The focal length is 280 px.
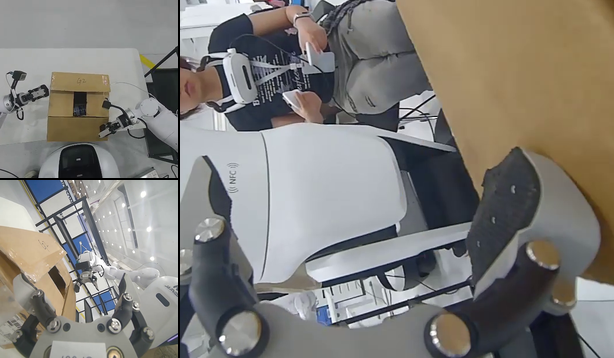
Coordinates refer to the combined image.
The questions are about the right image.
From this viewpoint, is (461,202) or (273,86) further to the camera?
(273,86)

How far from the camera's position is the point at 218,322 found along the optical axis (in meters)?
0.060

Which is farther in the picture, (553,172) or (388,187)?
(388,187)

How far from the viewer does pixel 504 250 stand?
81 millimetres

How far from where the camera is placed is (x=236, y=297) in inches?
2.58

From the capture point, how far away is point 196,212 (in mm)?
83

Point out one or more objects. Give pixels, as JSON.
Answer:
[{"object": "cardboard", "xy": [548, 22]}]

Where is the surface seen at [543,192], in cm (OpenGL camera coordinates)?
(4.0, -0.4, -8.2)

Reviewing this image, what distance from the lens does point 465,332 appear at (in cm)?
6.2

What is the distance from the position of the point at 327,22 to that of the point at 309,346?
1.001 metres

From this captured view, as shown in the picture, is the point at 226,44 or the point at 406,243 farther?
the point at 226,44

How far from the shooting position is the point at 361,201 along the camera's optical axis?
14.46 inches

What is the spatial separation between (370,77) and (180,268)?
823mm

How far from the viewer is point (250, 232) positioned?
0.999 ft

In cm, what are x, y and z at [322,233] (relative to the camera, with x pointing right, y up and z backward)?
(-9.3, -6.7, -33.7)

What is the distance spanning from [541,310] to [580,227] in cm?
2.5

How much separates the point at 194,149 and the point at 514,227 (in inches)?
13.72

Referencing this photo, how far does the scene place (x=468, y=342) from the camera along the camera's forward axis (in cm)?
6.1
